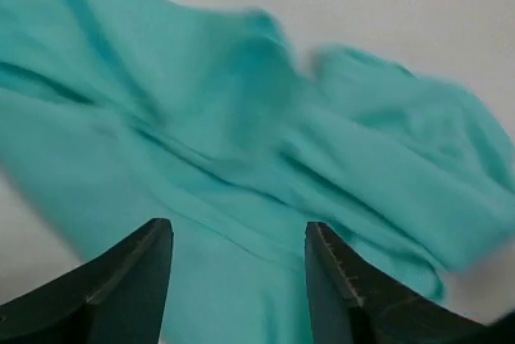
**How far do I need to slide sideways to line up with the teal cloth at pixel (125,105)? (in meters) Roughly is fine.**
Left by 0.06 m

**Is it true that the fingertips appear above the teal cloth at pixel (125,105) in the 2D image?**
No

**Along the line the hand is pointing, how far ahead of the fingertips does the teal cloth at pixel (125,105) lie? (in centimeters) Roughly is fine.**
Approximately 12 cm

